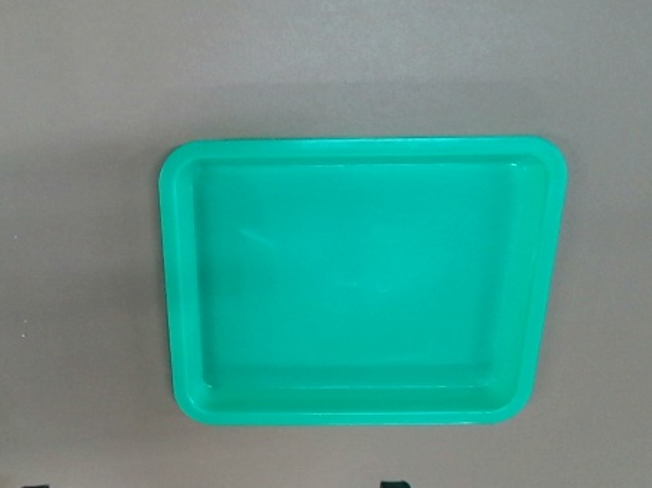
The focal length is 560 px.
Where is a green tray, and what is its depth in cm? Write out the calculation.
Location: (359, 281)
Endpoints: (165, 284), (548, 279)
Size in the image = sqrt((548 - 165)^2 + (284 - 279)^2) = 383 px
Physical size ≈ 33.4 cm
Distance from the camera = focal length * physical size / size in the image = 560 * 33.4 / 383 = 48.8 cm
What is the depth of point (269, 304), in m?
0.518
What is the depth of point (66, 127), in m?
0.469
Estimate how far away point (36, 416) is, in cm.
56.4
